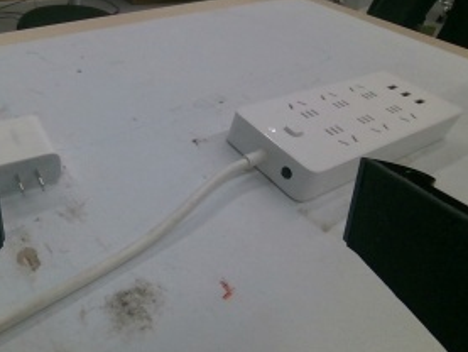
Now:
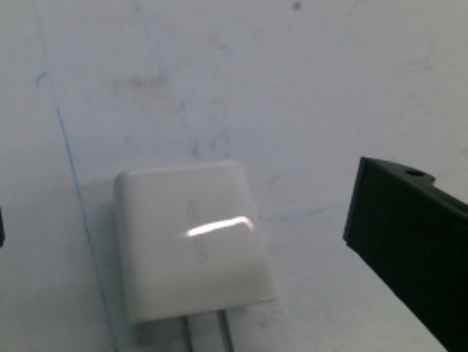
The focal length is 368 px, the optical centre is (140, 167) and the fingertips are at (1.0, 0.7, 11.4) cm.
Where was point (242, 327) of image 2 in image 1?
[55, 188]
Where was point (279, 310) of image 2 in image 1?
[76, 180]
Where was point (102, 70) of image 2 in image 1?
out of view
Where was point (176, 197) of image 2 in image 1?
[4, 130]
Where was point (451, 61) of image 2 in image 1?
[163, 79]
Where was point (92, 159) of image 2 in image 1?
out of view
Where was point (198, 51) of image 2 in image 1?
[24, 96]
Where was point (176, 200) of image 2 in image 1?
[4, 131]
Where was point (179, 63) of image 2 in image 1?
[14, 102]
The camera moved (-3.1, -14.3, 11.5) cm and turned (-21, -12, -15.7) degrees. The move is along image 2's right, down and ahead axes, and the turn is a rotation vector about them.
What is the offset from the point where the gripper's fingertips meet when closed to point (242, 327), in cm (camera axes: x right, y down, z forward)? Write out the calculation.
Match in image 1: (55, 188)
Lens distortion: small
Without the rotation = (55, 188) rotated by (21, 12, 15.7) degrees = (147, 37)
Disparity in y = 37 - 327 = -290 px
Pixels from centre = 37 - 167 = -130 px
Depth = (focal length * move down - pixels from centre * move ahead) / disparity = (368 * (-14.3) - (-130) * 11.5) / (-290) = (-5262.4 - (-1495)) / (-290) = -3767.4 / (-290) = 13.0 cm
Right of the camera = (x - centre x) * depth / focal length = (242 - 140) * 13.0 / 368 = 3.6 cm
Down from the camera = (y - centre y) * depth / focal length = (327 - 167) * 13.0 / 368 = 5.7 cm
Offset = (right, down, depth) - fingertips = (3.6, 5.7, 13.0) - (1.0, 0.7, 11.4) = (2.6, 5.0, 1.6) cm
If I closed now, would that point be between the fingertips? no
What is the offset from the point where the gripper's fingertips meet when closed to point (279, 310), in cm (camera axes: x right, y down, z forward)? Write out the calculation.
Match in image 1: (76, 180)
Lens distortion: small
Without the rotation = (76, 180) rotated by (21, 12, 15.7) degrees = (170, 34)
Disparity in y = 34 - 310 = -276 px
Pixels from centre = 34 - 167 = -133 px
Depth = (focal length * move down - pixels from centre * move ahead) / disparity = (368 * (-14.3) - (-133) * 11.5) / (-276) = (-5262.4 - (-1529.5)) / (-276) = -3732.9 / (-276) = 13.5 cm
Right of the camera = (x - centre x) * depth / focal length = (279 - 140) * 13.5 / 368 = 5.1 cm
Down from the camera = (y - centre y) * depth / focal length = (310 - 167) * 13.5 / 368 = 5.2 cm
Offset = (right, down, depth) - fingertips = (5.1, 5.2, 13.5) - (1.0, 0.7, 11.4) = (4.1, 4.5, 2.1) cm
If I closed now, would that point be between the fingertips? no
